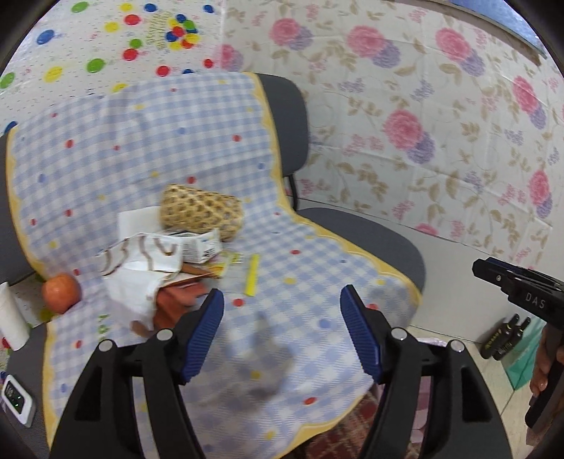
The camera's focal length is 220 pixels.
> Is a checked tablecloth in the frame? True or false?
True.
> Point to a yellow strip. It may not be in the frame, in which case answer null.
(252,274)
